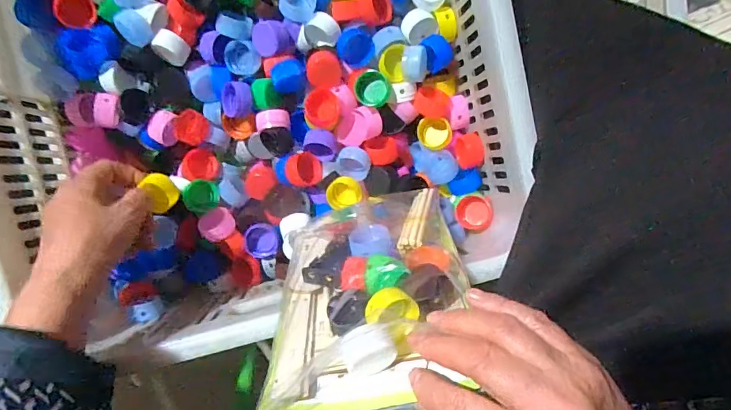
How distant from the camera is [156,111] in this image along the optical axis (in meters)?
0.46

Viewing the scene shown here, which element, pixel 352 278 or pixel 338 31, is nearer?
pixel 352 278

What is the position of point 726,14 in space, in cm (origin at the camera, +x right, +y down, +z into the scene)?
(30.6, -16.2, 40.1)

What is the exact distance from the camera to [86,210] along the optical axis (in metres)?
0.34

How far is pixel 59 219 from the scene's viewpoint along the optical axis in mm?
344

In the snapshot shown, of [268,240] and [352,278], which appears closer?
[352,278]

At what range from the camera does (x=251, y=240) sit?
465 mm

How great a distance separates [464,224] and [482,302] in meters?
0.20

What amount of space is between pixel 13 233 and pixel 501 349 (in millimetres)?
361

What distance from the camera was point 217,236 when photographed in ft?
1.49

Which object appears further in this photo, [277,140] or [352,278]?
[277,140]

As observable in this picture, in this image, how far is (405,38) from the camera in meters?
0.44

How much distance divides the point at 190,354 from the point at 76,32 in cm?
30.4

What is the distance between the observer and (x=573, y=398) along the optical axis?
220 mm

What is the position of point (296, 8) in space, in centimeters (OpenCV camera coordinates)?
(-6.4, -18.1, 43.3)

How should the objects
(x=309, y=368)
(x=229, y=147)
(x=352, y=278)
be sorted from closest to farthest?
(x=309, y=368) → (x=352, y=278) → (x=229, y=147)

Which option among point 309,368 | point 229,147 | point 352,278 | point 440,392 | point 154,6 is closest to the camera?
point 440,392

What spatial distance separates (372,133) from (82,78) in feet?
0.89

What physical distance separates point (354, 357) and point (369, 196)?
0.694 ft

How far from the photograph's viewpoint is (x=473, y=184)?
455mm

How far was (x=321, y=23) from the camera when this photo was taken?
43.8cm

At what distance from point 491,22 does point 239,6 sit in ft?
0.76

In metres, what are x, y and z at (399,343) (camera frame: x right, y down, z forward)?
(0.021, 0.085, 0.288)
